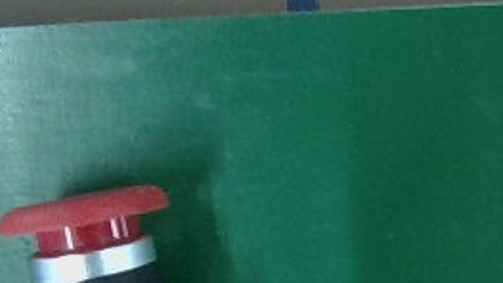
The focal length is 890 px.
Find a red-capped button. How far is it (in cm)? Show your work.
Location: (90, 222)
Edge pixels: (26, 234), (163, 207)
Size in pixels = sqrt((163 - 26)**2 + (234 - 207)**2) = 140 px
Real size ~ 3.2 cm
Depth = focal length * real size / size in pixels = 890 * 3.2 / 140 = 20.3 cm
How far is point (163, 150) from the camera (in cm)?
22.3
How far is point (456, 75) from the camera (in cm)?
21.9
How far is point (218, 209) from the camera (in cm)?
22.4
